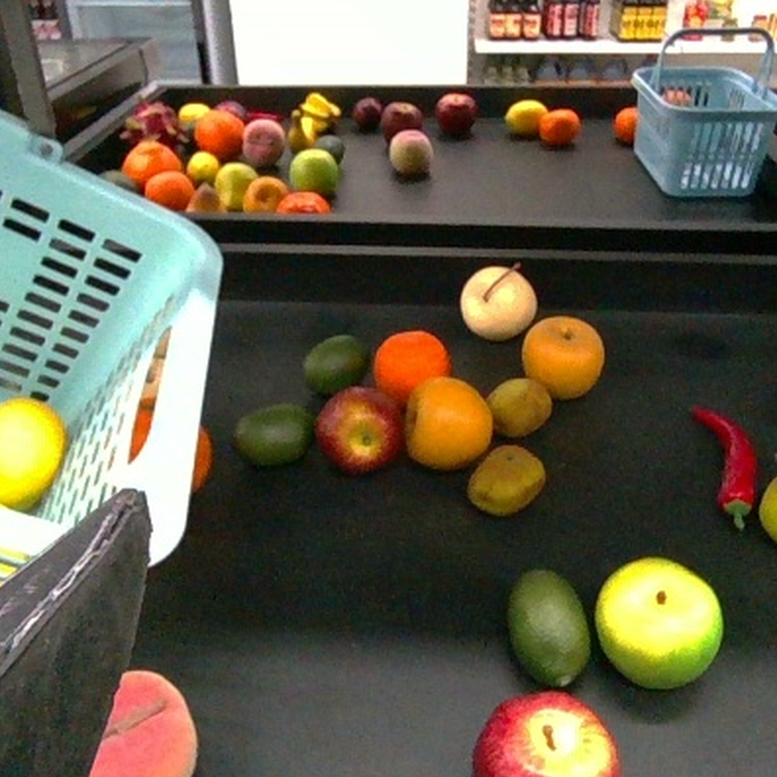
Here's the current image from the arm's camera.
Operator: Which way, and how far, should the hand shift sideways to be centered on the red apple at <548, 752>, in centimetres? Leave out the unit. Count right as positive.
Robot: 7.3
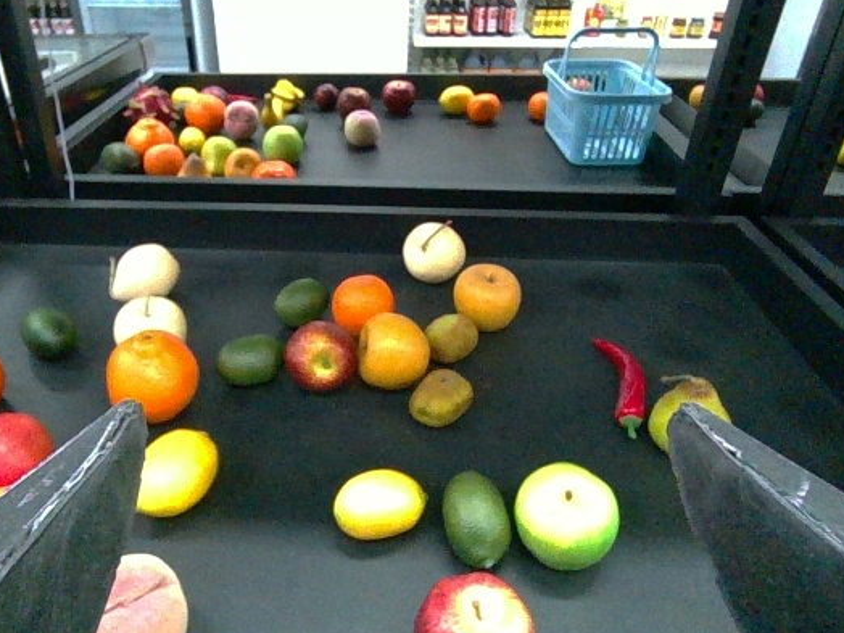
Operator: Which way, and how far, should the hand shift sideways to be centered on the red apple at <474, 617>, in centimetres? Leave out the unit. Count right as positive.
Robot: 7.5
